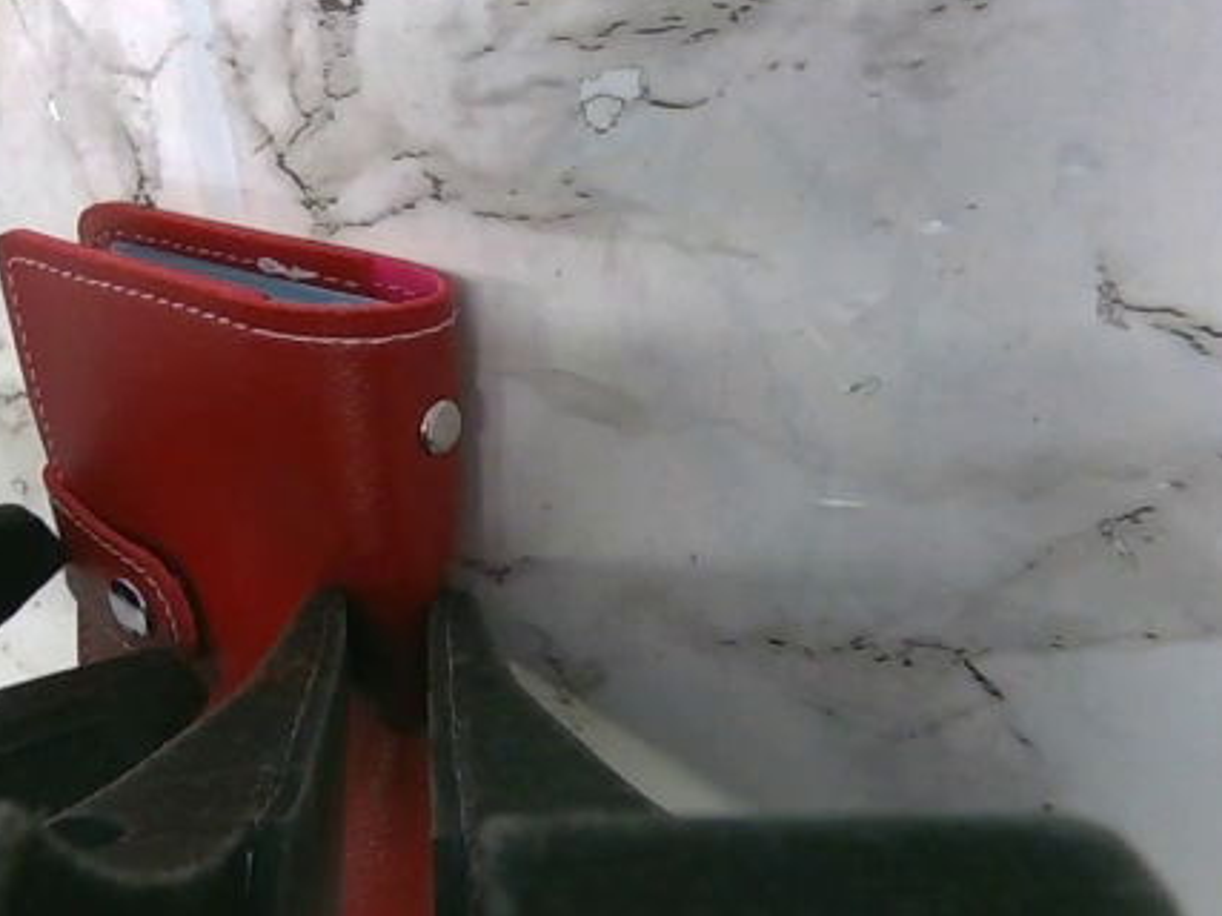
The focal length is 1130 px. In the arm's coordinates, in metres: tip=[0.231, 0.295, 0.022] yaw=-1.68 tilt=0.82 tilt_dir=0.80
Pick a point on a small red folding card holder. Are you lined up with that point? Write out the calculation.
Small red folding card holder: at (250, 442)
Spot straight below the gripper: (442, 592)
Offset right in the image ≈ -0.013 m
Offset up in the image ≈ 0.026 m
Image right, in the arm's axes = (cos(yaw), sin(yaw)) = (cos(-1.68), sin(-1.68)) = (-0.109, -0.994)
Image up, in the arm's axes = (-sin(yaw), cos(yaw)) = (0.994, -0.109)
Move = offset right × image right + offset up × image up = -0.013 × (-0.109, -0.994) + 0.026 × (0.994, -0.109) = (0.027, 0.010) m
New position = tip + move = (0.231, 0.295) + (0.027, 0.010) = (0.258, 0.305) m
Length of the move = √(0.027² + 0.010²) = 0.029 m
Lined up (within 0.02 m)? 0.029 ≥ 0.02, so no
